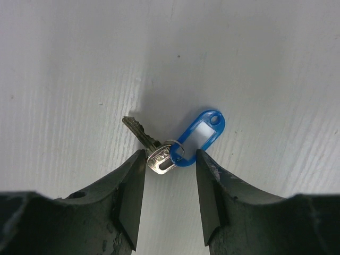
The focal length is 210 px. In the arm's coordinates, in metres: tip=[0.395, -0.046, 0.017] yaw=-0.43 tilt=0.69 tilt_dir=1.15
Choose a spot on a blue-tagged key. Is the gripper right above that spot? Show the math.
Blue-tagged key: at (159, 156)
Going straight down, the gripper lands at: (170, 153)
Gap right in the image ≈ -0.007 m
Gap up in the image ≈ -0.003 m
Image right, in the arm's axes = (cos(yaw), sin(yaw)) = (cos(-0.43), sin(-0.43)) = (0.909, -0.417)
Image up, in the arm's axes = (-sin(yaw), cos(yaw)) = (0.417, 0.909)
Move = gap right * image right + gap up * image up = -0.007 * (0.909, -0.417) + (-0.003) * (0.417, 0.909) = (-0.008, 0.000) m
Goal = tip + move = (0.395, -0.046) + (-0.008, 0.000) = (0.387, -0.046) m
Length of the move = sqrt((-0.008)^2 + 0.000^2) = 0.008 m
Lined up (within 0.02 m)? 0.008 < 0.02, so yes
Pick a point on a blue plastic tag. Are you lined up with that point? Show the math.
Blue plastic tag: at (199, 135)
Going straight down, the gripper lands at: (170, 153)
Gap right in the image ≈ 0.021 m
Gap up in the image ≈ 0.012 m
Image right, in the arm's axes = (cos(yaw), sin(yaw)) = (cos(-0.43), sin(-0.43)) = (0.909, -0.417)
Image up, in the arm's axes = (-sin(yaw), cos(yaw)) = (0.417, 0.909)
Move = gap right * image right + gap up * image up = 0.021 * (0.909, -0.417) + 0.012 * (0.417, 0.909) = (0.024, 0.002) m
Goal = tip + move = (0.395, -0.046) + (0.024, 0.002) = (0.419, -0.044) m
Length of the move = sqrt(0.024^2 + 0.002^2) = 0.024 m
Lined up (within 0.02 m)? 0.024 >= 0.02, so no
